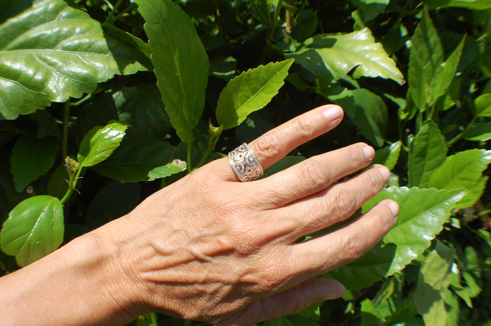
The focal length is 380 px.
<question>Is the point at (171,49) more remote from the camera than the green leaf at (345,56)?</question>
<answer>Nope.</answer>
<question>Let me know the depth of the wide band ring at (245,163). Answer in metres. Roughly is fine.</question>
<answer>Around 0.22 m.</answer>
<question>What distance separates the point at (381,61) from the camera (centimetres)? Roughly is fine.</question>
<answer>Around 25 cm.</answer>
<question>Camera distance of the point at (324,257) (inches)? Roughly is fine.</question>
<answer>Around 8 in.</answer>
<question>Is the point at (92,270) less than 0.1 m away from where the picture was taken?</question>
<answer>Nope.</answer>
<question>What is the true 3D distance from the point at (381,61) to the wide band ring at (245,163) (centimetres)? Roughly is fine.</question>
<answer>Around 12 cm.</answer>
